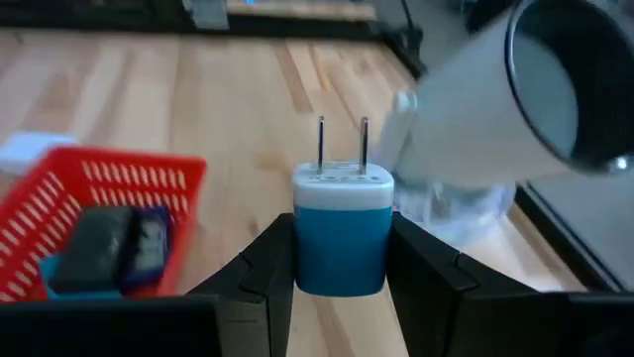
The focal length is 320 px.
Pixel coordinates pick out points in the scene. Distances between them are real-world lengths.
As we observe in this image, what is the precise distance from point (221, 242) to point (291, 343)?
0.316ft

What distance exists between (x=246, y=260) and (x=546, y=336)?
5.5 centimetres

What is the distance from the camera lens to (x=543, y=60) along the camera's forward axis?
0.223 metres

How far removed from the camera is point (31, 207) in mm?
212

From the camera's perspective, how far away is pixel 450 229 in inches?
10.96

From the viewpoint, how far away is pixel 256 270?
0.068m

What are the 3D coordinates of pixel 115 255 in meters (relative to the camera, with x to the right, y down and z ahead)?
(-0.128, 0.051, 0.205)

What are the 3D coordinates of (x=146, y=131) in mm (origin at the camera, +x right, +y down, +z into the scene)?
(-180, -47, 342)

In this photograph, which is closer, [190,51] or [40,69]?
[40,69]

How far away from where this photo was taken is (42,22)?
1.470 ft

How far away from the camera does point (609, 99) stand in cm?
20.6

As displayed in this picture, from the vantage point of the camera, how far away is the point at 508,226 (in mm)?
322

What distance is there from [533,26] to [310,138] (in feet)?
0.755

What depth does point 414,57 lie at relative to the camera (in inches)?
21.38

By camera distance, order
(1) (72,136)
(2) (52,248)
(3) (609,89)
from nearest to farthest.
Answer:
(3) (609,89)
(2) (52,248)
(1) (72,136)

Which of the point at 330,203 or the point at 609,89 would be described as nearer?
the point at 330,203

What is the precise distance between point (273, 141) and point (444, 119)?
0.197 meters

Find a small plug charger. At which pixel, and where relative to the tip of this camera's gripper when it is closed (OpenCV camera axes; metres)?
(341, 233), offset (-0.003, -0.002, -0.019)
